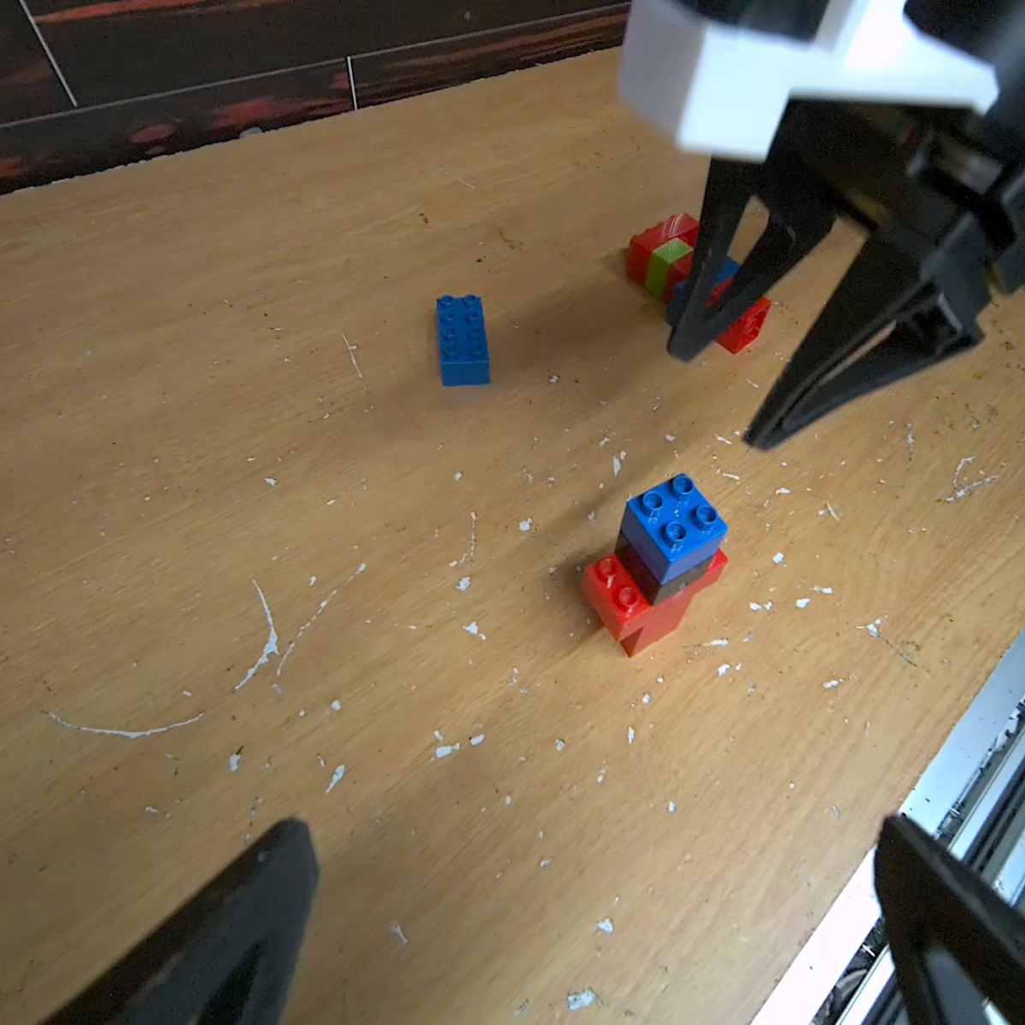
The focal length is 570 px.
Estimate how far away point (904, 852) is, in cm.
8.5
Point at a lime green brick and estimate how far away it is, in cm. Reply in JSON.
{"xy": [665, 261], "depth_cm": 44.2}
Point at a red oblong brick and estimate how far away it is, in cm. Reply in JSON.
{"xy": [627, 612], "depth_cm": 25.7}
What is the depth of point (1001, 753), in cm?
31.0
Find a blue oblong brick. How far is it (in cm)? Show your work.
Location: (463, 342)
Endpoints: (458, 296), (466, 386)
Size in pixels = sqrt((466 - 458)**2 + (386 - 296)**2) = 90 px
Actual size ~ 6.5 cm
Depth = focal length * actual size / size in pixels = 570 * 6.5 / 90 = 41.2 cm
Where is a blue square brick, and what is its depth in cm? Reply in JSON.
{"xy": [674, 522], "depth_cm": 23.4}
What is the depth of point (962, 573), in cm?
36.1
